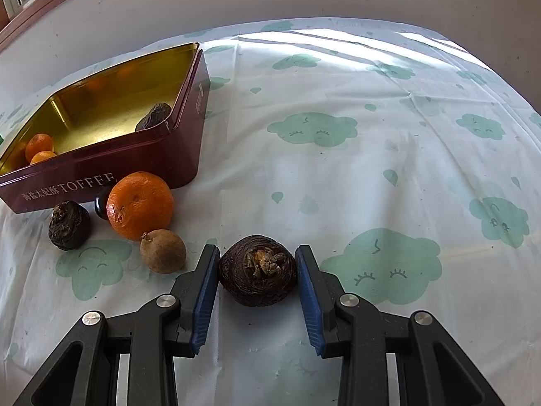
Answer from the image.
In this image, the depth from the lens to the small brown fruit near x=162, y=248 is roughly one hundred nineteen millimetres.
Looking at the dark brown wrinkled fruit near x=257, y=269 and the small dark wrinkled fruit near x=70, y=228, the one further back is the small dark wrinkled fruit.
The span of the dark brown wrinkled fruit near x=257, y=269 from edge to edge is thirty-three millimetres.
